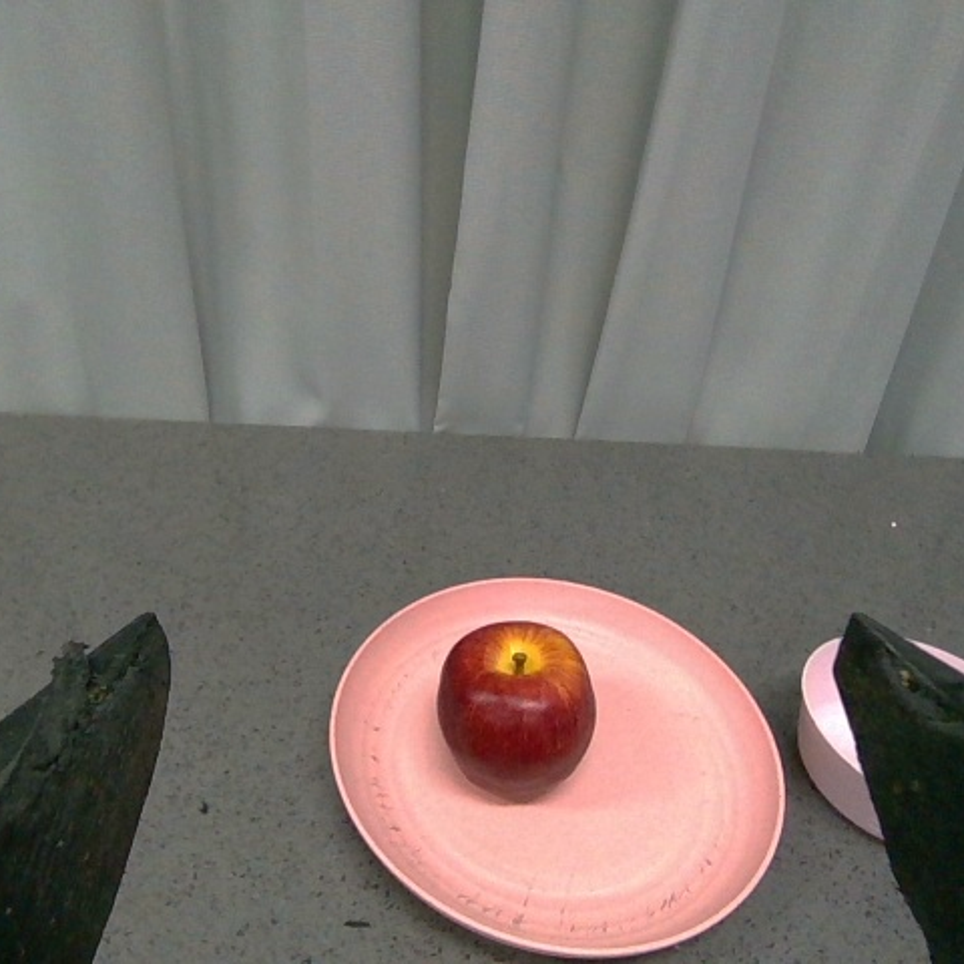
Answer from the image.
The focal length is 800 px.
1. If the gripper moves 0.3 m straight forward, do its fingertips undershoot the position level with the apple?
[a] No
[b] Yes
[a]
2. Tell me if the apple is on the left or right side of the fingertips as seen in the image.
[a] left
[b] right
[b]
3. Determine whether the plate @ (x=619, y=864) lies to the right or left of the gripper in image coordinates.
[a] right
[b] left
[a]
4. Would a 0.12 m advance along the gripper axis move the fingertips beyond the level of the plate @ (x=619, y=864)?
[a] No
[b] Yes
[a]
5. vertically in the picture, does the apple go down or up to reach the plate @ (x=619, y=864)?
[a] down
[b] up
[a]
